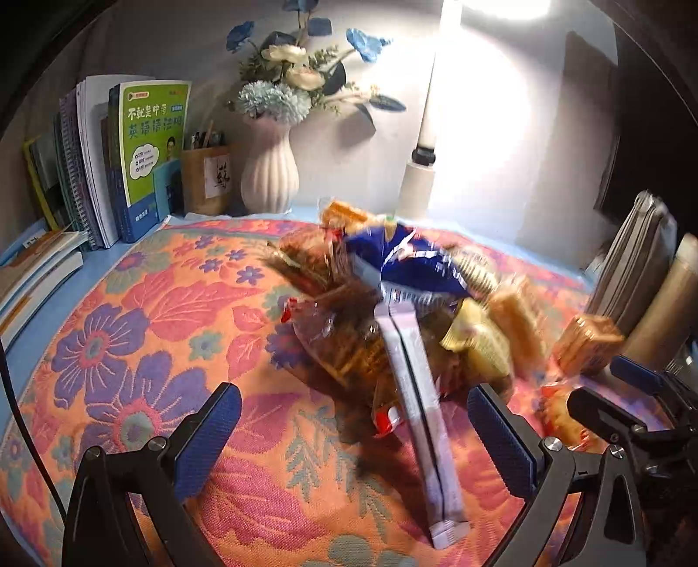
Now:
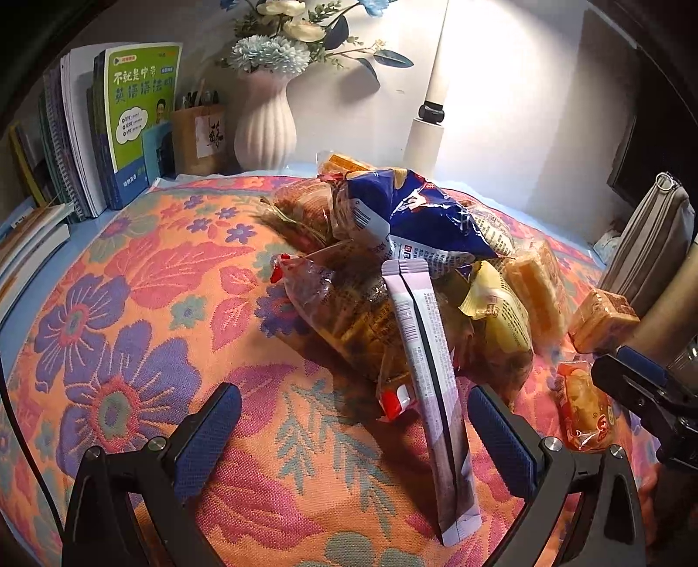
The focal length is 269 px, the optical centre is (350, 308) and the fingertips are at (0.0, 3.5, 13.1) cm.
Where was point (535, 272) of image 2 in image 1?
[515, 305]
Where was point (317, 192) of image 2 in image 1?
[319, 238]
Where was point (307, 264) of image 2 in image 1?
[312, 307]
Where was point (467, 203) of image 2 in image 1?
[453, 246]
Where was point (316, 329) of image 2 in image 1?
[320, 362]
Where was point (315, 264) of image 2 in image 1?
[318, 307]
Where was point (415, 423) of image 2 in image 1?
[405, 442]
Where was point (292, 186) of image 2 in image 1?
[296, 232]
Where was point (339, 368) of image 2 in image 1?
[340, 396]
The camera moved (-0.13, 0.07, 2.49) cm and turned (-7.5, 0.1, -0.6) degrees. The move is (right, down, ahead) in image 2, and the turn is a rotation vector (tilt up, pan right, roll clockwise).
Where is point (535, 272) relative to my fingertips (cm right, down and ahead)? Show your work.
In image 1: (515, 305)
Lens distortion: too large to triangulate
Depth by eye ≈ 15.9 cm
Right of the camera ≈ 13.3 cm
Down from the camera ≈ -2.6 cm
From the fingertips = (right, down, depth) - fingertips = (13.3, -2.6, 15.9) - (0.0, 3.5, 13.1) = (13.3, -6.1, 2.8) cm
Between the fingers? no
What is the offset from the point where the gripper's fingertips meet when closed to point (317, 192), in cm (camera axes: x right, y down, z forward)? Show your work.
In image 1: (319, 238)
Lens distortion: small
Corrected for the turn = (319, 238) rotated by (7.5, -0.1, 0.6) degrees = (318, 198)
Parallax in y = 198 - 192 = 6 px, too small to triangulate
Depth by eye ≈ 22.6 cm
Right of the camera ≈ -3.0 cm
Down from the camera ≈ -10.5 cm
From the fingertips = (right, down, depth) - fingertips = (-3.0, -10.5, 22.6) - (0.0, 3.5, 13.1) = (-3.0, -14.0, 9.5) cm
Between the fingers? no
